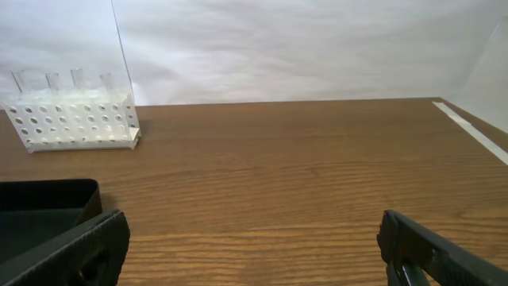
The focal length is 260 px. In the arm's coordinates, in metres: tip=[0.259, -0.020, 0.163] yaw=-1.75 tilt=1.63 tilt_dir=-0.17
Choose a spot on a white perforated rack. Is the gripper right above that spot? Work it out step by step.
White perforated rack: pixel (78, 118)
Where the gripper would land: below the image
Offset right in the image: about -0.308 m
Offset up in the image: about 0.293 m
Image right, in the arm's axes = (cos(yaw), sin(yaw)) = (cos(-1.75), sin(-1.75)) = (-0.178, -0.984)
Image up, in the arm's axes = (-sin(yaw), cos(yaw)) = (0.984, -0.178)
Move = offset right * image right + offset up * image up = -0.308 * (-0.178, -0.984) + 0.293 * (0.984, -0.178) = (0.343, 0.251) m
New position = tip + move = (0.259, -0.020) + (0.343, 0.251) = (0.602, 0.231) m
Length of the move = sqrt(0.343^2 + 0.251^2) = 0.425 m
Lined up (within 0.02 m)? 0.425 >= 0.02, so no
